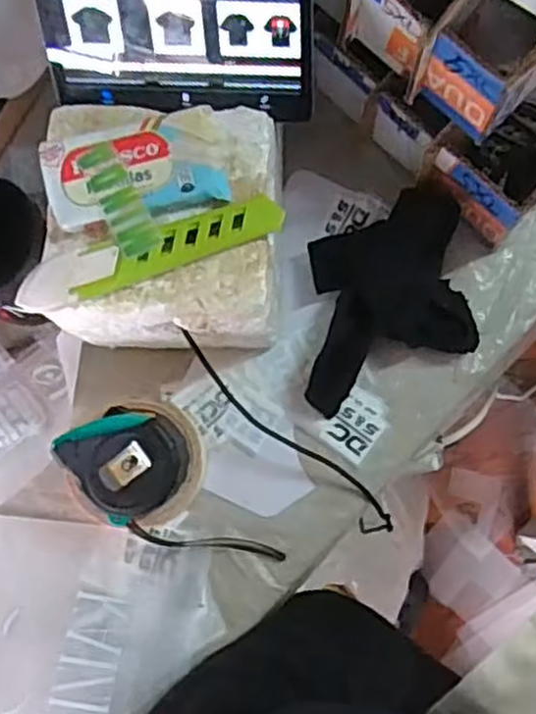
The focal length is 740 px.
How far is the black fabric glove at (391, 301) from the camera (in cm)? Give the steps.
Edges: (443, 188), (323, 416)
Actual span: about 19.0 cm
Span in pixels = sqrt((443 - 323)^2 + (416 - 188)^2) = 258 px
Depth = focal length * actual span / span in pixels = 740 * 19.0 / 258 = 54.5 cm
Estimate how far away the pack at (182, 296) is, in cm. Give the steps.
Edges: (39, 167), (281, 167)
Actual span: about 16.2 cm
Span in pixels = 281 - 39 = 242 px
Depth = focal length * actual span / span in pixels = 740 * 16.2 / 242 = 49.5 cm
